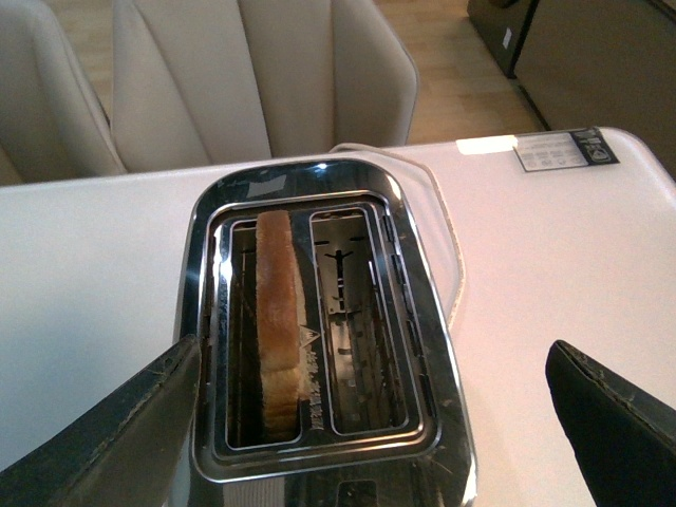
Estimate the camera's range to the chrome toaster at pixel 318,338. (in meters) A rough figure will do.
Its depth is about 0.23 metres.
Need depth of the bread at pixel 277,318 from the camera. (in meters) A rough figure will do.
0.20 metres or so.
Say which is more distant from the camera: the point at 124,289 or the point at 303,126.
Probably the point at 303,126.
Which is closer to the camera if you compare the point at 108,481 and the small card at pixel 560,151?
The point at 108,481, by the look of it.
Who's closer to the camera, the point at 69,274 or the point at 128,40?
Should be the point at 69,274.
